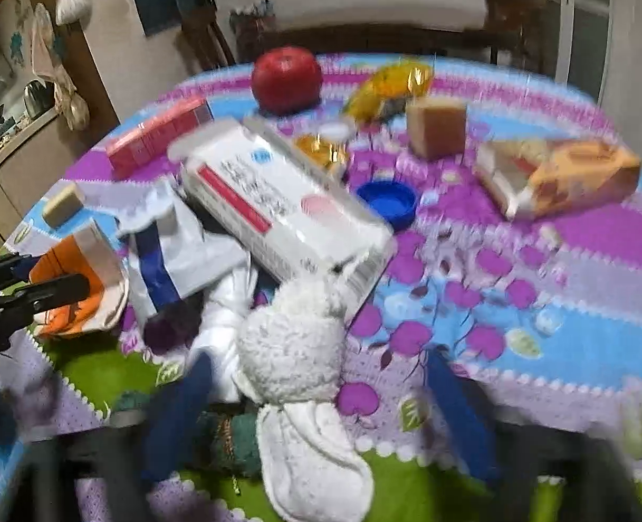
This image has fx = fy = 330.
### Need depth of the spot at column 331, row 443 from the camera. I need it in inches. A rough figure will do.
I'd say 4 in.

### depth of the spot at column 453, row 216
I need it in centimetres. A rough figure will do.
Its depth is about 19 cm.

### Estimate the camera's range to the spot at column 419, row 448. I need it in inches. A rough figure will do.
Estimated at 4 in.

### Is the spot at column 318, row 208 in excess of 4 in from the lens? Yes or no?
yes

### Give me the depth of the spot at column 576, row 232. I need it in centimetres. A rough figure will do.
The camera is 17 cm from the spot at column 576, row 232.

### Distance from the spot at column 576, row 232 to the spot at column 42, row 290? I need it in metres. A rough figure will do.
They're about 0.34 m apart.

